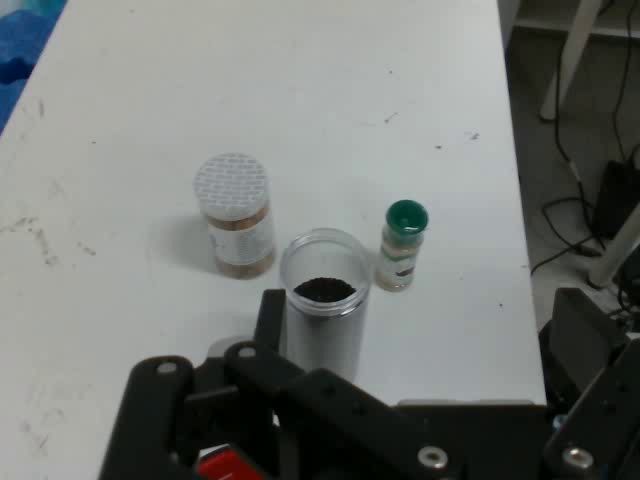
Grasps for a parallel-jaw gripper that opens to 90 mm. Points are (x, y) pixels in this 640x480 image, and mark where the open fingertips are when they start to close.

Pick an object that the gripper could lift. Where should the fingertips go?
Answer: [[370, 229], [435, 242]]

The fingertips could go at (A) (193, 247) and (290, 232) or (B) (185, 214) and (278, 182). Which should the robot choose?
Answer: B

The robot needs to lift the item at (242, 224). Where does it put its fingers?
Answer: [[187, 211], [281, 194]]

